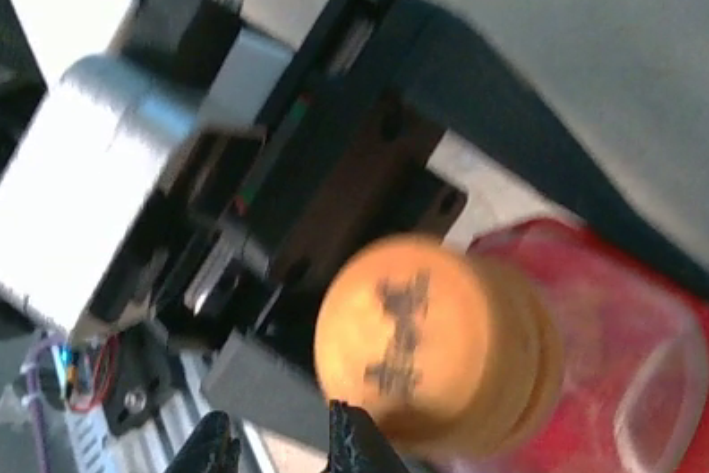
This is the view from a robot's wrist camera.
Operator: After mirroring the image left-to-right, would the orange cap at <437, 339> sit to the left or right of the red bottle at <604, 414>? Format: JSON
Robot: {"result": "right"}
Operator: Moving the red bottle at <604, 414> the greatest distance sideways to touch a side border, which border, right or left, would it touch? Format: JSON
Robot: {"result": "left"}
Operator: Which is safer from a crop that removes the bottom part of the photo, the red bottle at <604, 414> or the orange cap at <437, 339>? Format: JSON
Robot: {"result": "the orange cap"}
